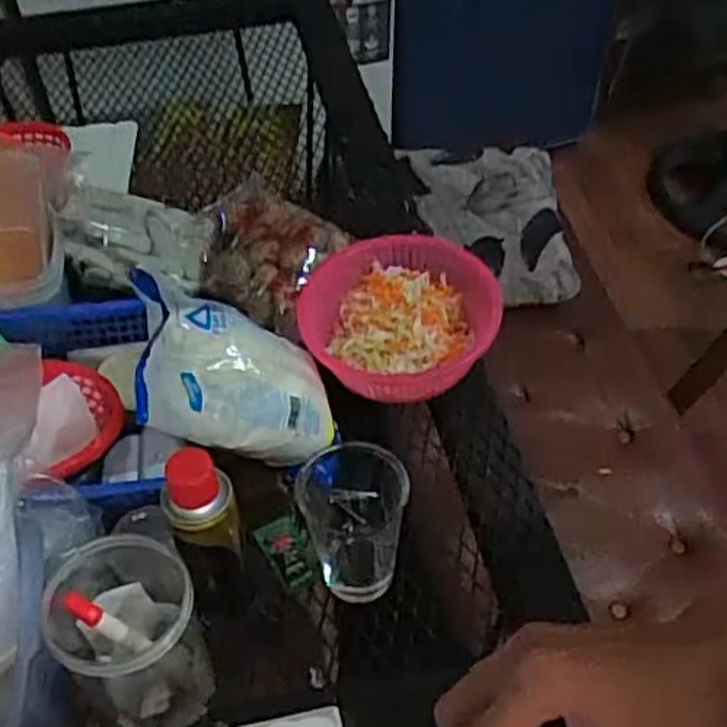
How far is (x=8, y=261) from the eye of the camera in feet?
2.479

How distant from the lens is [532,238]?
4.473ft

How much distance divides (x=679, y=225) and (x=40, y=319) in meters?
1.708

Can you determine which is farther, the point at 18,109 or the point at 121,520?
the point at 18,109

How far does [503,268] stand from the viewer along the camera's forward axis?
1.330 m

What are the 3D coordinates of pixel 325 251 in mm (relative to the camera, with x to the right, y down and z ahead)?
(-40, -117, 875)

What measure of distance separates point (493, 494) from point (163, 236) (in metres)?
0.444

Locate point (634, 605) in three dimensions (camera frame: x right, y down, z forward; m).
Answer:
(0.333, 0.298, 1.030)

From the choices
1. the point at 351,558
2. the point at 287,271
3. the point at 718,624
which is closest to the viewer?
the point at 718,624

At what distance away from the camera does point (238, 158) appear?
1096mm

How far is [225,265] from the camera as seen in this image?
0.873 meters

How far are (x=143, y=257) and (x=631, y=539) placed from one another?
0.719m

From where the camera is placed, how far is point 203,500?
0.565 metres

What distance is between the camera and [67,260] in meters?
0.860

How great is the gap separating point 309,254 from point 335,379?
0.156 meters

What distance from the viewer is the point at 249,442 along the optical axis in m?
0.687

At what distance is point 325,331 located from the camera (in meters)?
0.875

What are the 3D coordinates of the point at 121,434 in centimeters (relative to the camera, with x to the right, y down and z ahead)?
(-23.0, 6.8, 77.5)

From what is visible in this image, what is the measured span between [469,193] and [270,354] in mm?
746

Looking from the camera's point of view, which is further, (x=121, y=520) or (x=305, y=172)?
(x=305, y=172)

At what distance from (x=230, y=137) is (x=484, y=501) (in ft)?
2.076

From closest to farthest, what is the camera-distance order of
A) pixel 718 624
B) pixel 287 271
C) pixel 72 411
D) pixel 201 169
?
pixel 718 624 < pixel 72 411 < pixel 287 271 < pixel 201 169

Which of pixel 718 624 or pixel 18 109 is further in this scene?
pixel 18 109
